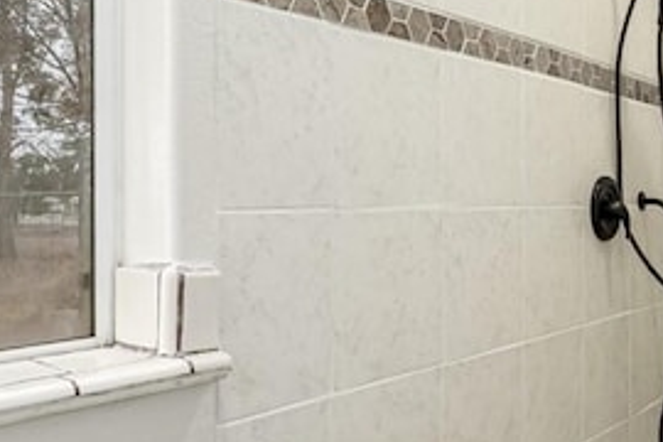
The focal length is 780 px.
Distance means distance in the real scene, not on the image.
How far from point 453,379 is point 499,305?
187mm

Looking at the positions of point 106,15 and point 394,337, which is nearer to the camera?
point 106,15

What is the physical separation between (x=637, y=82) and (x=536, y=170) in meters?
0.57

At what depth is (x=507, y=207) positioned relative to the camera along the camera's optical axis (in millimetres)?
1477

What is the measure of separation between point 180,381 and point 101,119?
340 millimetres

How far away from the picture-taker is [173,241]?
3.12ft

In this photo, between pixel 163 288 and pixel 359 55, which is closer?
pixel 163 288

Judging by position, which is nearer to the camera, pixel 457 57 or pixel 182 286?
pixel 182 286

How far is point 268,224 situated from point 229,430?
0.90 ft

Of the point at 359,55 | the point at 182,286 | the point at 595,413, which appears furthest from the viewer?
the point at 595,413

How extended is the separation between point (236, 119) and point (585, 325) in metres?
1.05

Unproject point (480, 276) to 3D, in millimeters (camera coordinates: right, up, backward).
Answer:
(275, -101, -1414)

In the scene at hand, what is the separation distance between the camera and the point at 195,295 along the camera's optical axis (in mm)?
937

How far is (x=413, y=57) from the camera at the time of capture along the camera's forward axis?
1271mm

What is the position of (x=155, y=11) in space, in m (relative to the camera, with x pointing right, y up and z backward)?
(-0.21, 0.25, -0.95)

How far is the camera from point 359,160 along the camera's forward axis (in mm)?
1181

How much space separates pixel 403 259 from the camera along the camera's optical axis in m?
1.26

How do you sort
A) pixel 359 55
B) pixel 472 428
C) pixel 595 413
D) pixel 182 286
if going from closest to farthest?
1. pixel 182 286
2. pixel 359 55
3. pixel 472 428
4. pixel 595 413

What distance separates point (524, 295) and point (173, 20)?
2.96 ft

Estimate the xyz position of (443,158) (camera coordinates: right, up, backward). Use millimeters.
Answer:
(194, 108, -1328)

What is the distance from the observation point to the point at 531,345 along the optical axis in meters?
1.54

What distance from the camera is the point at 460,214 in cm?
137

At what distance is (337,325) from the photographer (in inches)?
45.4
